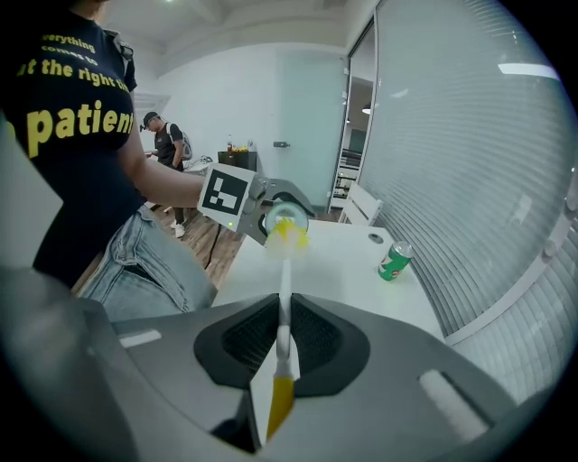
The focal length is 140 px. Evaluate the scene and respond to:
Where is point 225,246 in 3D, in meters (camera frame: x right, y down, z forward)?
(-0.739, 0.235, 1.522)

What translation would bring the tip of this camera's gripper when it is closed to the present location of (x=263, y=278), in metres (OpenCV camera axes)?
(-0.057, 0.082, 0.235)

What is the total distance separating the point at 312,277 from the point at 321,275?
1.08 inches

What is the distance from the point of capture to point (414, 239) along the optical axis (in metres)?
0.445

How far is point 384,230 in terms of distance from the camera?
22.04 inches

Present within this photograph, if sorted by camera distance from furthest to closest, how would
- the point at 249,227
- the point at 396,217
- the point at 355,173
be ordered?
the point at 355,173
the point at 396,217
the point at 249,227

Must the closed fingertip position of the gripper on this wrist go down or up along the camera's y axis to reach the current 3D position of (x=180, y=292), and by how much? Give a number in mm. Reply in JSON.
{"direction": "down", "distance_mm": 56}

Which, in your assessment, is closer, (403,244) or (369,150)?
(403,244)

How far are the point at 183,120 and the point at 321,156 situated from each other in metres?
2.317

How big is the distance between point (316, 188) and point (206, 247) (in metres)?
1.771

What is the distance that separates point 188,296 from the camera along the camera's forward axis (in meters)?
0.198

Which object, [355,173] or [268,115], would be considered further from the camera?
[355,173]

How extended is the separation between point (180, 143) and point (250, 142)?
0.934 m

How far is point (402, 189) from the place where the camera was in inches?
20.85

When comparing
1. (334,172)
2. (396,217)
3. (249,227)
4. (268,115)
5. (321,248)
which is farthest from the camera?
(334,172)

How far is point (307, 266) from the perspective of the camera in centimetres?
38.3

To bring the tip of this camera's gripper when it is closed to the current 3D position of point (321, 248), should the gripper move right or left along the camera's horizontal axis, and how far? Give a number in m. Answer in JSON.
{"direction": "right", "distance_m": 0.123}

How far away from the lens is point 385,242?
0.490 m

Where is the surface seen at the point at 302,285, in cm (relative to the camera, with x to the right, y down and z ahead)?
(3.7, 15.1, 33.2)

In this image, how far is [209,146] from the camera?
1.809m

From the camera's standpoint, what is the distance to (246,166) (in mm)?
1665

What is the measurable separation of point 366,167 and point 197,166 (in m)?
2.104

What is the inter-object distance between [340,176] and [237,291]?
2.487 metres

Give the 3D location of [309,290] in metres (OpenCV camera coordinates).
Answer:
(0.054, 0.159, 0.321)

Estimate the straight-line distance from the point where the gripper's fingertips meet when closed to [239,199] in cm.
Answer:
13.5

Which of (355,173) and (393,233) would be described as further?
(355,173)

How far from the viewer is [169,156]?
118.9 cm
